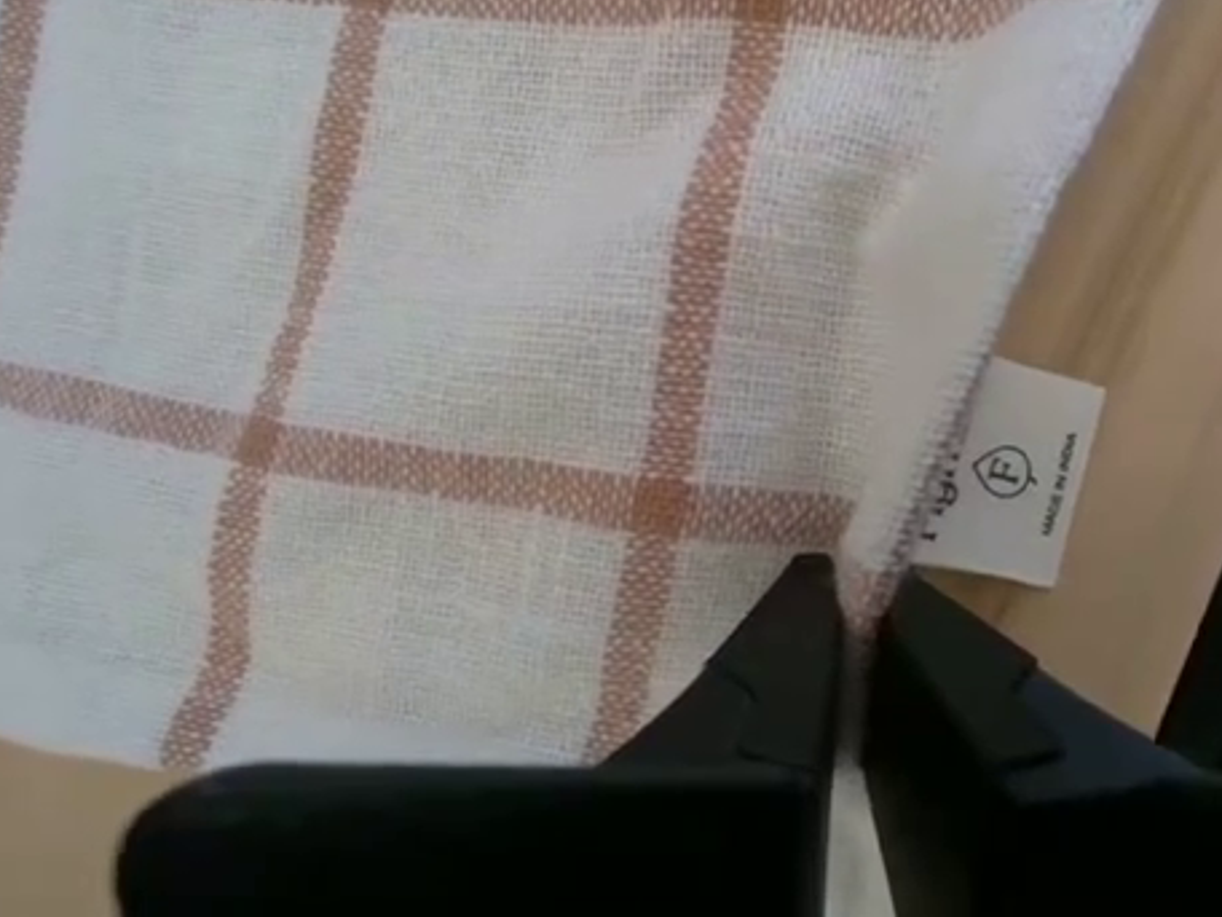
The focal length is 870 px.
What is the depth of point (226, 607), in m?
0.125
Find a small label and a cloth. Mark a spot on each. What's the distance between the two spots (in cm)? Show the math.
Small label: pixel (1003, 502), depth ~ 10.9 cm
Cloth: pixel (443, 277), depth ~ 11.7 cm
Gap in the image plane ~ 7.9 cm
Depth gap = 11.7 - 10.9 = 0.8 cm
Distance = sqrt(gap in the image plane**2 + depth gap**2) = sqrt(7.9**2 + 0.8**2) = 7.9 cm
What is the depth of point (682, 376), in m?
0.109
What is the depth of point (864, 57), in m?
0.105
